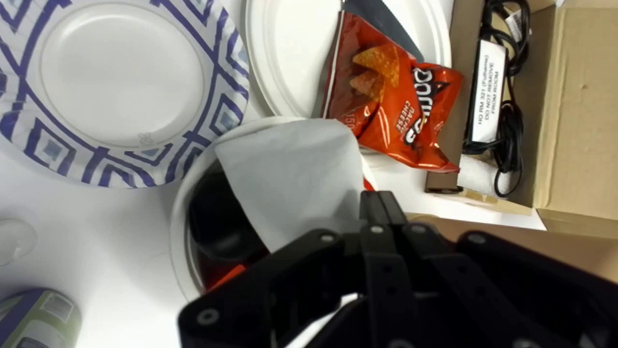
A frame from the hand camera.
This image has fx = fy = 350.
In the actual world, point (334, 60) is how far from point (133, 26)?
A: 32.1 cm
B: 15.6 cm
B
Looking at this photo, what's the depth of point (133, 26)?
A: 24.3 cm
B: 44.4 cm
A
Give me the depth of point (92, 236).
A: 4.0 cm
B: 23.4 cm
C: 13.0 cm
D: 7.2 cm
B
How much extra depth does point (33, 324) have over point (542, 256)?
A: 3.1 cm
B: 6.0 cm
C: 1.6 cm
B
please estimate depth for point (334, 60)
A: 90.2 cm
B: 52.7 cm
C: 30.7 cm
C
Which one is deeper in the image, point (198, 249) or point (600, 132)?
A: point (198, 249)
B: point (600, 132)
B
